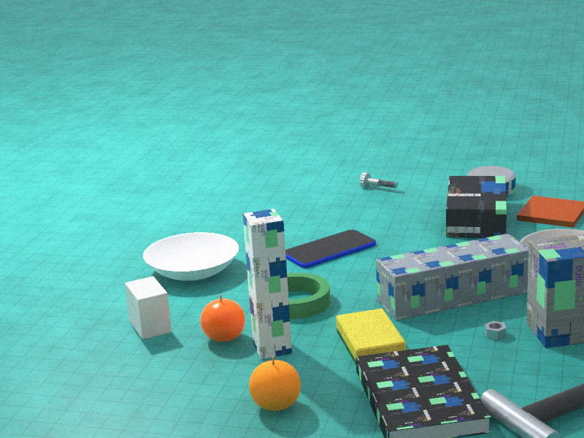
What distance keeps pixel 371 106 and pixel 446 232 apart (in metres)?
0.758

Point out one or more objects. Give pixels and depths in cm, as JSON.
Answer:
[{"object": "nut", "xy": [495, 330], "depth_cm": 147.0}, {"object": "box", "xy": [452, 276], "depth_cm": 154.4}]

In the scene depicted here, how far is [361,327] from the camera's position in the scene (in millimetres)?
1474

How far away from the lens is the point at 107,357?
4.888ft

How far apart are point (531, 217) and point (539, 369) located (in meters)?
0.480

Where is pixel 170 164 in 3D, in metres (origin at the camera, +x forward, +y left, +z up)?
(2.207, 0.240, 0.107)

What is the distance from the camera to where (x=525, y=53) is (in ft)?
9.372

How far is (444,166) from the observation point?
6.919 ft

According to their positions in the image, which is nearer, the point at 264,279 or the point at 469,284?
the point at 264,279

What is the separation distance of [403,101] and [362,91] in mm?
134

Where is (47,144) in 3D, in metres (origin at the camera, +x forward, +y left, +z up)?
(2.376, 0.519, 0.159)

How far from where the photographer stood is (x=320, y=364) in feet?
4.723

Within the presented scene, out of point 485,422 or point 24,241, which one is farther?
point 24,241

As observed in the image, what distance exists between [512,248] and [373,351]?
28.8cm

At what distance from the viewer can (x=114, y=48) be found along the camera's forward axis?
10.408 ft

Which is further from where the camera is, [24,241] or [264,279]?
[24,241]

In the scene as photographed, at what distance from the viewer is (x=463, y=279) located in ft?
5.094

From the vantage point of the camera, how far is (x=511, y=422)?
4.138ft
